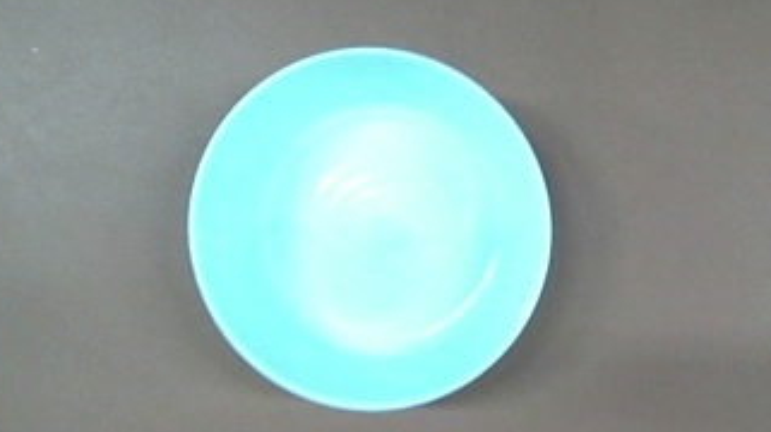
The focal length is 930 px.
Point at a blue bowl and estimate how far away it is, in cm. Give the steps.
Location: (371, 202)
Endpoints: (190, 229), (551, 229)
Apparent size = 551 - 190 = 361 px
Real size ≈ 11.9 cm
Depth = focal length · real size / apparent size = 930 · 11.9 / 361 = 30.7 cm
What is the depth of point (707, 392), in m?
0.359
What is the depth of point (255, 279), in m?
0.327
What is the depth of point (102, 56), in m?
0.340
